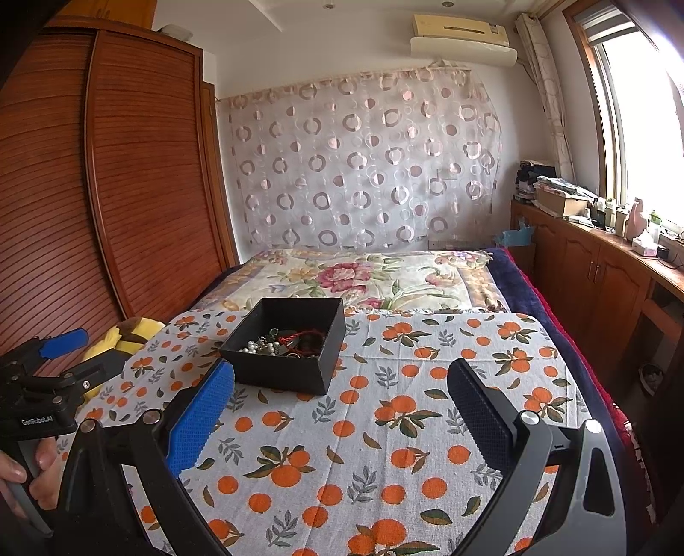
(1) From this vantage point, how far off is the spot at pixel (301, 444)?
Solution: The spot at pixel (301, 444) sits about 0.221 meters away.
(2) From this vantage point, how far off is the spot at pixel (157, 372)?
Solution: The spot at pixel (157, 372) sits about 0.326 meters away.
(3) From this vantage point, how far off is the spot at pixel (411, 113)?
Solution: The spot at pixel (411, 113) sits about 1.653 meters away.
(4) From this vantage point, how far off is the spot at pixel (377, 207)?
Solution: The spot at pixel (377, 207) sits about 2.045 meters away.
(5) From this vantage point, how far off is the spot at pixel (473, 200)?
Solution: The spot at pixel (473, 200) sits about 1.837 meters away.
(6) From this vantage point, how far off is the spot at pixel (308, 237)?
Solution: The spot at pixel (308, 237) sits about 2.248 meters away.
